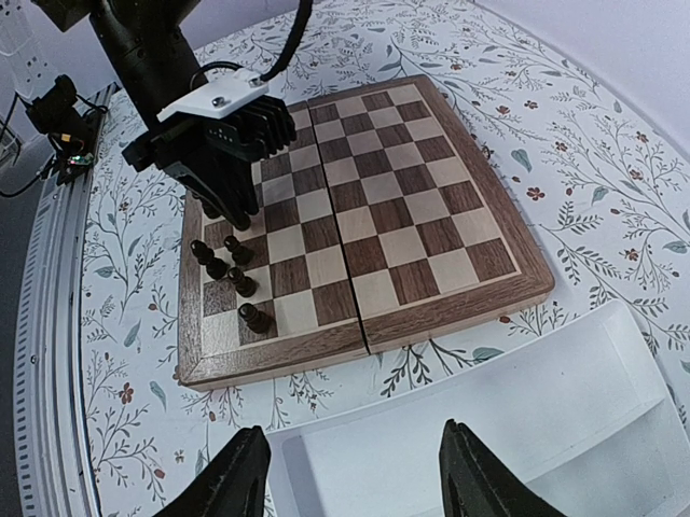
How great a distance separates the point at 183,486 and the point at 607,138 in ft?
1.74

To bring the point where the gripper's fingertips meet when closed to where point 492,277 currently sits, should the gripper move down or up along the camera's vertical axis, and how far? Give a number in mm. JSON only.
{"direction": "up", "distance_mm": 37}

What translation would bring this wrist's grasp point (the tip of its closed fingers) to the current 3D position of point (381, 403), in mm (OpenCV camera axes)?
(19, 36, 116)

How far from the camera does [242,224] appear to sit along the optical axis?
0.29 metres

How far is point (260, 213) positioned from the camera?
12.30 inches

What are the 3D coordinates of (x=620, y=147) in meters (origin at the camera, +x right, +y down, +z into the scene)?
(0.305, -0.122, 0.318)

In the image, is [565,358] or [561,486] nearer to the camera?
[561,486]

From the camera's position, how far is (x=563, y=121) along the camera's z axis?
0.35m

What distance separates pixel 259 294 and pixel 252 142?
0.13 metres

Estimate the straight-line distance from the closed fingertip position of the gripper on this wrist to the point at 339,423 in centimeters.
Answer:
14.9

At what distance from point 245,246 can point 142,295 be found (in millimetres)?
127

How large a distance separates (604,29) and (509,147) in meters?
0.28

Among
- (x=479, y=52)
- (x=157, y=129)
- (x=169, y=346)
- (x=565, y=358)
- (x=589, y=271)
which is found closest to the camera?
(x=157, y=129)

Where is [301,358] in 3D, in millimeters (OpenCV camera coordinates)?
(-31, 69, 240)

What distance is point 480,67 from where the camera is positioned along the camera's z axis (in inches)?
16.58

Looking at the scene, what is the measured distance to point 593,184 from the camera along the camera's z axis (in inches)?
11.80

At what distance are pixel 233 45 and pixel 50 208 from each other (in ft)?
1.40

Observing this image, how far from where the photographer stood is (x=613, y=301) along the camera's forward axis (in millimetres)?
207

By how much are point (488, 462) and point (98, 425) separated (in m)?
0.34

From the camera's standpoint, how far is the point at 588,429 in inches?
7.79

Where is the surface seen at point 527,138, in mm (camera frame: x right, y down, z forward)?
(191, -124, 343)

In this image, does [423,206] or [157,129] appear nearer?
[157,129]

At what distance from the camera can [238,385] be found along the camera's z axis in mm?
259

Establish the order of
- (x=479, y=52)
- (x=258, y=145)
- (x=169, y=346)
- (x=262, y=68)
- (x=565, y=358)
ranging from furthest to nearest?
(x=262, y=68), (x=479, y=52), (x=169, y=346), (x=565, y=358), (x=258, y=145)

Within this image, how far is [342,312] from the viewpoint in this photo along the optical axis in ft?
0.83

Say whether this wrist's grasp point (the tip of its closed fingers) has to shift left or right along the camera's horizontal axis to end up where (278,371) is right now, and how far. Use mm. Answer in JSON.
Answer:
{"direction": "left", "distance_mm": 49}

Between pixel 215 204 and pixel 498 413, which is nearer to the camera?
pixel 498 413
